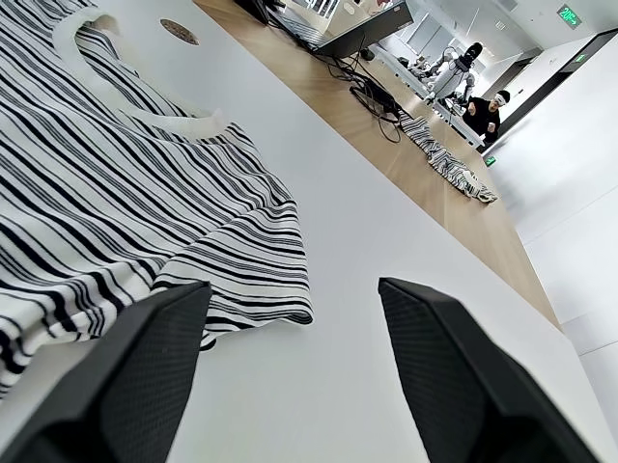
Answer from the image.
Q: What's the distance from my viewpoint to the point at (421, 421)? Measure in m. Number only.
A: 0.074
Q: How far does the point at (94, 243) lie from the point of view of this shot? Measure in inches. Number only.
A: 5.0
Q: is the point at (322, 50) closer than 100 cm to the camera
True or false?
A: true
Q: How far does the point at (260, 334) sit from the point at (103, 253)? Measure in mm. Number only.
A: 86
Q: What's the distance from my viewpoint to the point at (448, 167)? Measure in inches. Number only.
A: 29.5
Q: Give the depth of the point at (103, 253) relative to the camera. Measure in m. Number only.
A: 0.129
